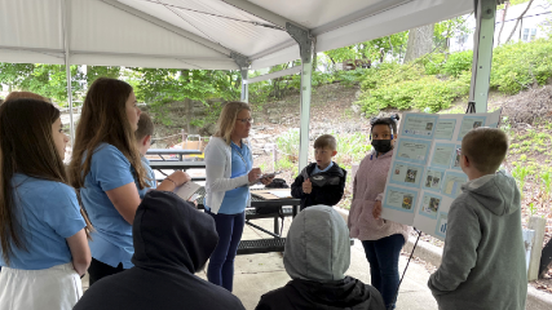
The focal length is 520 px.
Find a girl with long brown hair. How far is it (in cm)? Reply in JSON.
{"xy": [110, 173], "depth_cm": 235.4}
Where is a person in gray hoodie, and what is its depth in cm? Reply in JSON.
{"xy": [482, 257], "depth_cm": 228.2}
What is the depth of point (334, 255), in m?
1.760
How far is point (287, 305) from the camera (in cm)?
177.0
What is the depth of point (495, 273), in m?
2.297
